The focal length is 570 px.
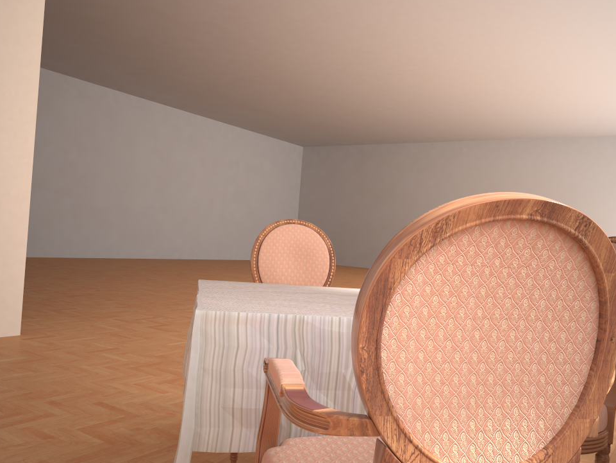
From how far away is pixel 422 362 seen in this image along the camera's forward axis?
0.76m

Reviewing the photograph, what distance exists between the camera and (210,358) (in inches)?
48.6

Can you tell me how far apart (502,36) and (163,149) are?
9.31 metres

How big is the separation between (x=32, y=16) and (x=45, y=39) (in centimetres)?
690

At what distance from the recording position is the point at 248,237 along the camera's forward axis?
1784 centimetres

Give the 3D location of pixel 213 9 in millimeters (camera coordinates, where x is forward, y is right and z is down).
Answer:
(8186, -1352, -3172)

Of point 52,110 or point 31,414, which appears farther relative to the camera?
point 52,110

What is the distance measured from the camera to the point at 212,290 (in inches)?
65.3

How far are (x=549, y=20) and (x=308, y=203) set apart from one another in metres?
12.6

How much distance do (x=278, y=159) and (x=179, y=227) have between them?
4831mm

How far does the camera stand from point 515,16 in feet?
25.0

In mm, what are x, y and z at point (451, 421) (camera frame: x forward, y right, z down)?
(771, 195, 258)

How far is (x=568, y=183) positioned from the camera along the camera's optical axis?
1504 centimetres

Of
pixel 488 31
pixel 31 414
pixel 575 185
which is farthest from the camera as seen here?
pixel 575 185

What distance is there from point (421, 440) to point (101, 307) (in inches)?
215

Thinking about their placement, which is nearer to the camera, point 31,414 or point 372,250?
point 31,414

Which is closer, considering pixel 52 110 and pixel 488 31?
pixel 488 31

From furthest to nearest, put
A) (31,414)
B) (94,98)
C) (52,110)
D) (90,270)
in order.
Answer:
(94,98) > (52,110) > (90,270) > (31,414)

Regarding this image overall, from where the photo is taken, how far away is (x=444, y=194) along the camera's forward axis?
17.0 meters

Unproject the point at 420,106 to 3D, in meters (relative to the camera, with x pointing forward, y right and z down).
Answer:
(12.92, 2.55, -2.84)

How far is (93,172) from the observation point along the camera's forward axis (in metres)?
13.2

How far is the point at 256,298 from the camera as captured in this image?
1529mm

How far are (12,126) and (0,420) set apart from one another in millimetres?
2336
